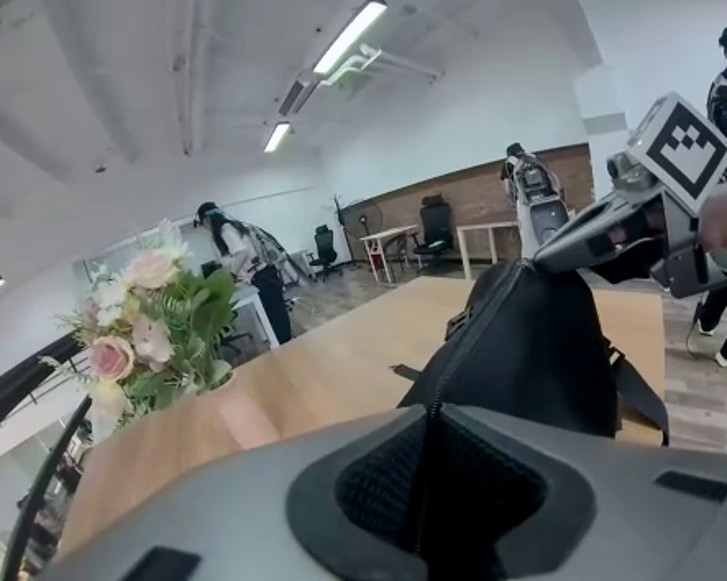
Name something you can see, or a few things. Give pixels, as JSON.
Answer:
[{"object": "bag", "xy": [535, 348]}]

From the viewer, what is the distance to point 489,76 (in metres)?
2.10

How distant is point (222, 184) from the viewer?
4.92 m

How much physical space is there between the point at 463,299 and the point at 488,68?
320.0 cm

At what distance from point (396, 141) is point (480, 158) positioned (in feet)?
4.89

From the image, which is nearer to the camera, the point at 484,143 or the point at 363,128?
the point at 484,143

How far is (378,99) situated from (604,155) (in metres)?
3.42

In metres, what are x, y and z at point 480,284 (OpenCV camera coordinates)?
(0.133, -0.007, 0.264)

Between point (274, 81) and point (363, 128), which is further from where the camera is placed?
point (363, 128)

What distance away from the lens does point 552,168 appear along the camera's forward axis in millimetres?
2034

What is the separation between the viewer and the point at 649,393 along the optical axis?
0.512 ft

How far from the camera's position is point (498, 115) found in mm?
2251

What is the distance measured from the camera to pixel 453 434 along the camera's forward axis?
0.09 metres

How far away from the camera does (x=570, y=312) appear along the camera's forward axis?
16.4cm

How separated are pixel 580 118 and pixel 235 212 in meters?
6.05

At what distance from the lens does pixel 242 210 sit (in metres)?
5.23

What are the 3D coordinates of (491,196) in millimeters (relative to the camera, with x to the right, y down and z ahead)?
(1596, -1241, 2774)

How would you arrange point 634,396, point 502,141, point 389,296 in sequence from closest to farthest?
point 634,396 → point 389,296 → point 502,141
